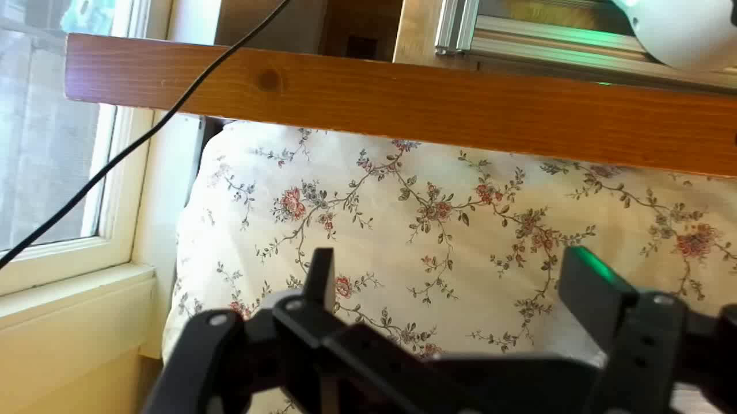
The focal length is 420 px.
Operator: Which sits further from the lens, the spot at pixel (208, 337) or the spot at pixel (157, 165)?
Robot: spot at pixel (157, 165)
Operator: how far apart the spot at pixel (179, 366) and the spot at pixel (222, 201)
Measure in cm. Number only.
Robot: 49.3
Operator: How far do you reckon the spot at pixel (208, 337) is from the spot at pixel (225, 92) in cm? Number only.
Robot: 37.1
